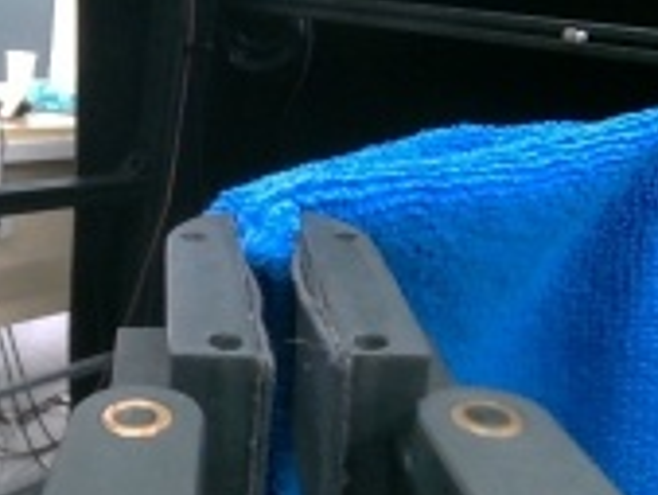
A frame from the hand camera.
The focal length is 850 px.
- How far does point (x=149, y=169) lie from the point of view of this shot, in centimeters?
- about 137.9 cm
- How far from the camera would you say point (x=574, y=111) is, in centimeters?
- about 116.3 cm
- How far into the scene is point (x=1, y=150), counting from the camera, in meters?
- about 1.467 m
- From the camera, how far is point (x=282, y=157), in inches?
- about 56.8 in
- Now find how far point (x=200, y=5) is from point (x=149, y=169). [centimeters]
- about 27.6 cm
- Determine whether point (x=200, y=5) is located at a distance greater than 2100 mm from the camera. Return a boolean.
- false
